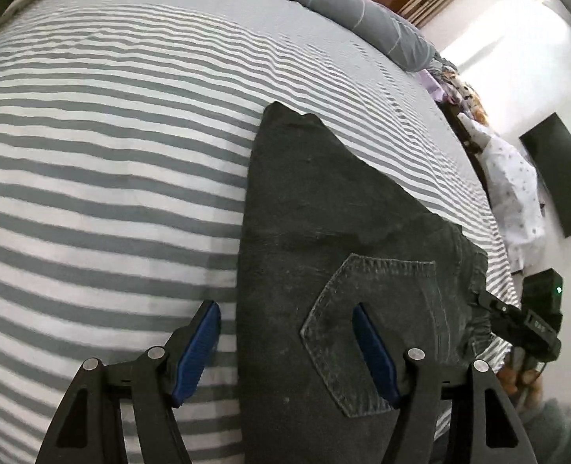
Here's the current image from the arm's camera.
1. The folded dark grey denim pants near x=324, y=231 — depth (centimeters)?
14.6 centimeters.
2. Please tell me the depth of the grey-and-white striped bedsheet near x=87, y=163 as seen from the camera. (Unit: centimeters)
9.9 centimeters.
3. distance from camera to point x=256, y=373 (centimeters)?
9.7 centimeters.
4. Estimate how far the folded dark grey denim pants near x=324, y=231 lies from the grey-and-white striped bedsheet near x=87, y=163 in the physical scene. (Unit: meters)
0.149 meters.
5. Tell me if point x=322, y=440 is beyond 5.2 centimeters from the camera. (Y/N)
Y.
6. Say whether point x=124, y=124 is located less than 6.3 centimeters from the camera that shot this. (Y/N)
N.
